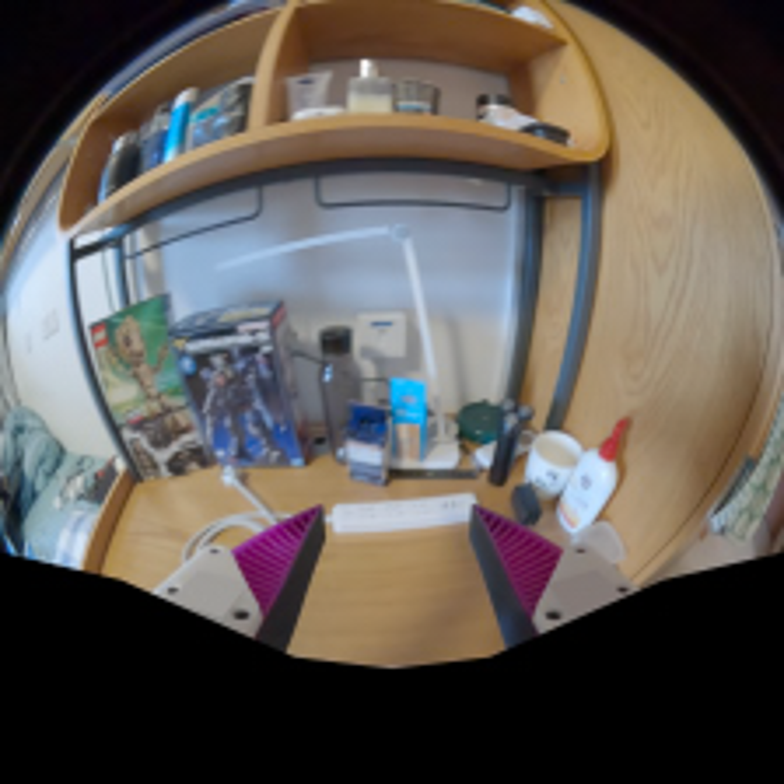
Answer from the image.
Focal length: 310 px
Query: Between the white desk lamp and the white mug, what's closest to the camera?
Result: the white mug
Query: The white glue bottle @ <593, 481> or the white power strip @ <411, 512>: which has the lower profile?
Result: the white power strip
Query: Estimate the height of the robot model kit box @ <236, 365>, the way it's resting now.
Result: approximately 304 mm
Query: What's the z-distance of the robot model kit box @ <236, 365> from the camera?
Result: approximately 425 mm
